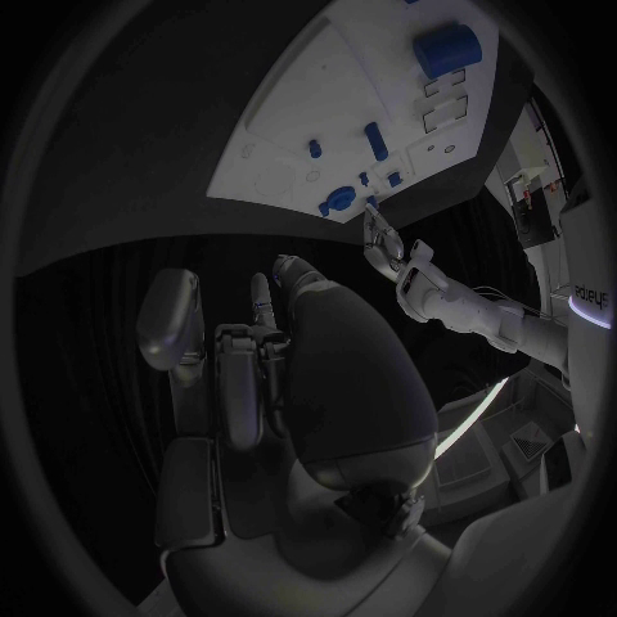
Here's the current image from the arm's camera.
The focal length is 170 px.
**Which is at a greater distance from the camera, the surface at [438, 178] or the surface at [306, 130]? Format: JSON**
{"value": "surface at [438, 178]"}

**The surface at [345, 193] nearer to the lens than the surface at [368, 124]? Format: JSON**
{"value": false}

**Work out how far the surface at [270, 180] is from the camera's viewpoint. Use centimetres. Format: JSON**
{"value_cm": 23.2}

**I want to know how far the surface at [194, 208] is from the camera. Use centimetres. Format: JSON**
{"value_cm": 22.1}

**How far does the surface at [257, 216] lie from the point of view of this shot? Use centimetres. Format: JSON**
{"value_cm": 32.4}

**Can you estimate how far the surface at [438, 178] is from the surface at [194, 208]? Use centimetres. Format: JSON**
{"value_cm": 56.2}

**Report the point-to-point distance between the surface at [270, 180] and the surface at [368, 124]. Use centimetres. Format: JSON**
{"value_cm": 15.1}

